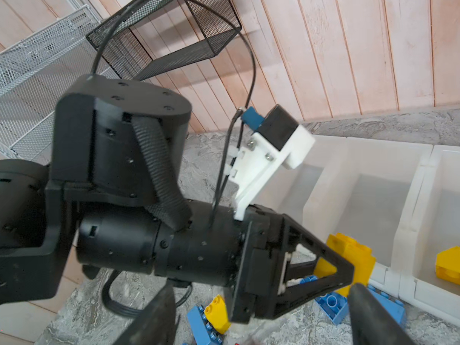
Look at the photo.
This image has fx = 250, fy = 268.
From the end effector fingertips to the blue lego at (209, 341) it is 32.5 cm.
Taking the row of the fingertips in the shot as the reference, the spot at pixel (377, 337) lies below it.
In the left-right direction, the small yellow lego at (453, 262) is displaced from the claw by 21.5 cm to the right.
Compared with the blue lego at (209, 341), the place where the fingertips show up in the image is higher.
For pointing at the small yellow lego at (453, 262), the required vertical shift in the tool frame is down.
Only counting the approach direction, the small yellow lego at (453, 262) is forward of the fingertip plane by 13.4 cm.
